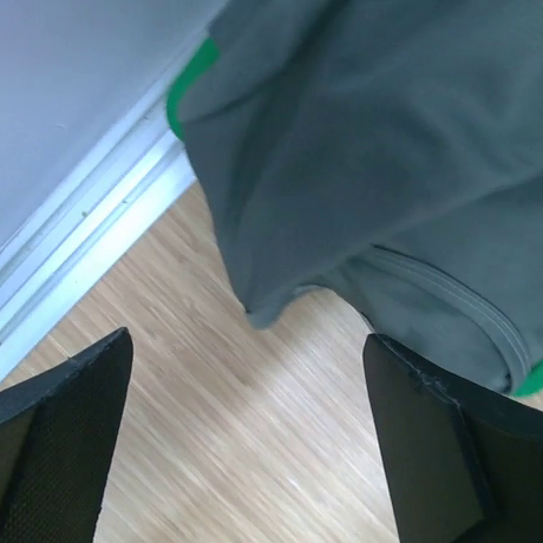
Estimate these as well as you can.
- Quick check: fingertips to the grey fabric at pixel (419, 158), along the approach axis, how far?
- Approx. 4.6 centimeters.
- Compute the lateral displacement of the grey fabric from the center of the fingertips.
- Close to 5.5 centimeters right.
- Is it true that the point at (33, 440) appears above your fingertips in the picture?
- No.
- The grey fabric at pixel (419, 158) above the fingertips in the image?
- Yes.
